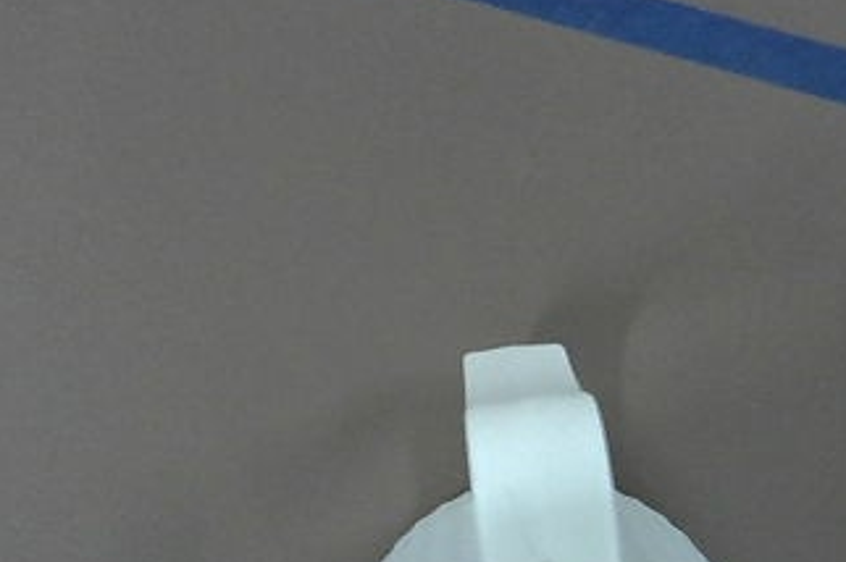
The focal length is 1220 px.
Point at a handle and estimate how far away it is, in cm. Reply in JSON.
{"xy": [539, 468], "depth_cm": 16.4}
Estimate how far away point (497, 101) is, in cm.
23.6
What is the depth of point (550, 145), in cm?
23.7
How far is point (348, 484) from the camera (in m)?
0.247
